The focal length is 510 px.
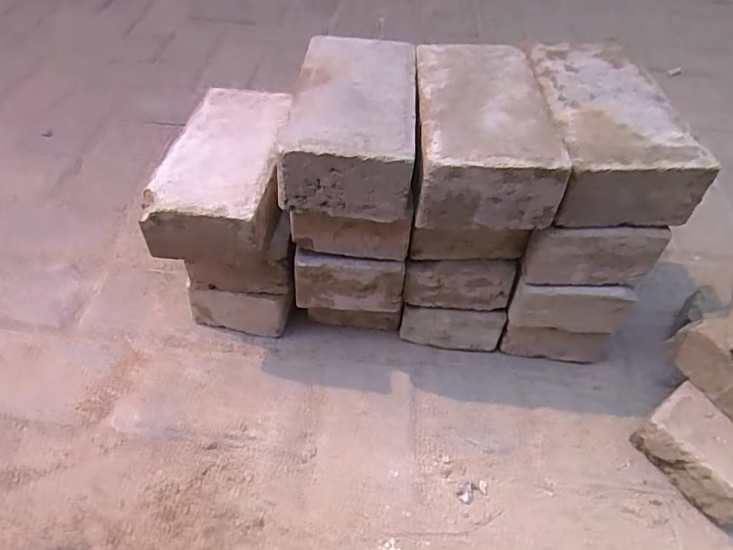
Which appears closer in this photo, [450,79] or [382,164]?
[382,164]

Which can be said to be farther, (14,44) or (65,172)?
(14,44)

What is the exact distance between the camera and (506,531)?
45.7cm

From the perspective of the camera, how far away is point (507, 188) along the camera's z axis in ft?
1.282

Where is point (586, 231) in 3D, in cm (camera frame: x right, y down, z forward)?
(17.8, -3.5, 43.4)

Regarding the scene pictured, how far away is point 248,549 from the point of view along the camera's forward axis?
42.8 cm

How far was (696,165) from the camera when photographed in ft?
1.292

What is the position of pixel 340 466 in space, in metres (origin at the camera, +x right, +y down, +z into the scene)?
(-0.025, 0.183, 0.480)

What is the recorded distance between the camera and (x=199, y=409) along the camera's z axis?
1.659 feet

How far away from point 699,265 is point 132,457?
27.67 inches

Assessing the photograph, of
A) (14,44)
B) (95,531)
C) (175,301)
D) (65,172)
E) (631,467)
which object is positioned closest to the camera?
(95,531)

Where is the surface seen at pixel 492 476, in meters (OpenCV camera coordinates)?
(0.118, 0.190, 0.486)

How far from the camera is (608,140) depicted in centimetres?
40.3

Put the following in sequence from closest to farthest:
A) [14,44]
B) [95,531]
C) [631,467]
[95,531], [631,467], [14,44]

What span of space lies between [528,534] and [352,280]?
10.81 inches

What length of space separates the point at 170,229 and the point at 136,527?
0.270 metres

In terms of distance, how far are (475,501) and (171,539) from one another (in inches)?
10.84

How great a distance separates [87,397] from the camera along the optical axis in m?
0.502

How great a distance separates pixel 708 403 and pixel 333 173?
394 millimetres

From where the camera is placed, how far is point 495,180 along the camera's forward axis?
0.386 m

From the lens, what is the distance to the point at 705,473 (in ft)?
1.479

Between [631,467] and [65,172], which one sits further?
[65,172]

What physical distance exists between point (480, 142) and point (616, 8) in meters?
1.159
